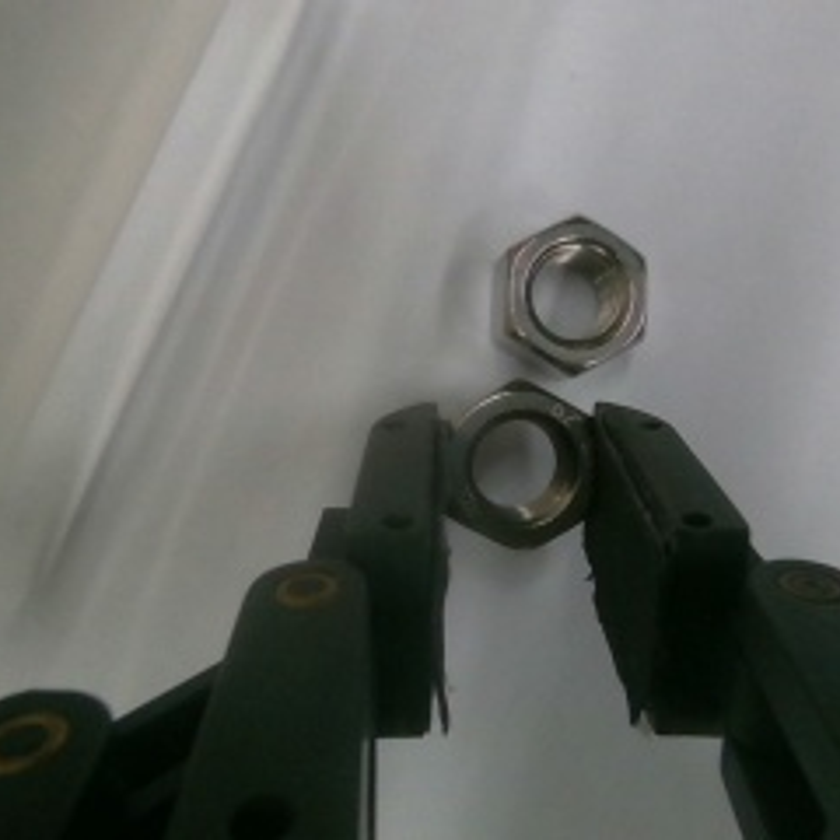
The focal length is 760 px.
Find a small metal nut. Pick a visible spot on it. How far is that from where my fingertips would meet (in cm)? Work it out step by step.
Where the fingertips would meet: at (509, 470), depth ≈ 11.4 cm
Small metal nut: at (575, 250), depth ≈ 11.3 cm
Ahead = object depth - fingertip depth = 11.3 - 11.4 = -0.1 cm
Right of the fingertips ≈ 1.0 cm
Down from the fingertips ≈ -3.3 cm
Total distance = √(ahead² + right² + down²) = √((-0.1)² + 1.0² + (-3.3)²) = 3.4 cm
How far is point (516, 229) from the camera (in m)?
0.120
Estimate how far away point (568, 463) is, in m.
0.094
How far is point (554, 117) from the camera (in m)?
0.120
